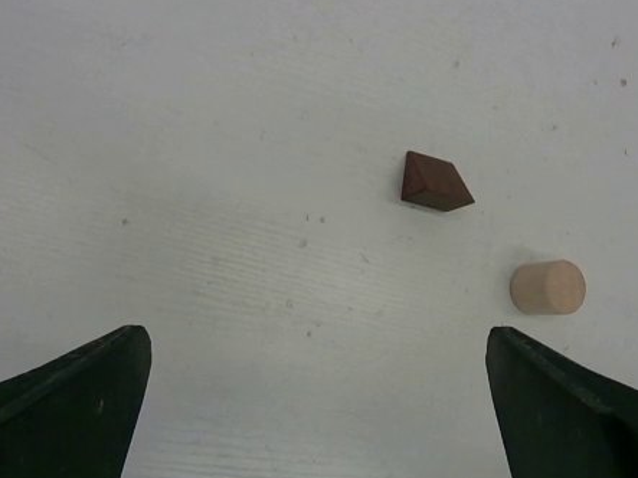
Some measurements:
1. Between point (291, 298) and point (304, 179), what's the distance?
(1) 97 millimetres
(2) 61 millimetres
2
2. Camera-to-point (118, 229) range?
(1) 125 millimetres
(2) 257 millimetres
2
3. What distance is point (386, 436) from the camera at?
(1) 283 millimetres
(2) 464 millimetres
1
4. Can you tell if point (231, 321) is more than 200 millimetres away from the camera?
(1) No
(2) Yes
2
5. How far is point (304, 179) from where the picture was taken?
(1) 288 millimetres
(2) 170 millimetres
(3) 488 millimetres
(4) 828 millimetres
1
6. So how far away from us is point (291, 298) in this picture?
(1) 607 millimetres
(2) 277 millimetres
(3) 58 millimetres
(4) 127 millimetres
2
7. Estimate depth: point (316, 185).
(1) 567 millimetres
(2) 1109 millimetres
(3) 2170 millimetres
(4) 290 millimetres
4
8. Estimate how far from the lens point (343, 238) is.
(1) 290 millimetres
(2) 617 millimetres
1
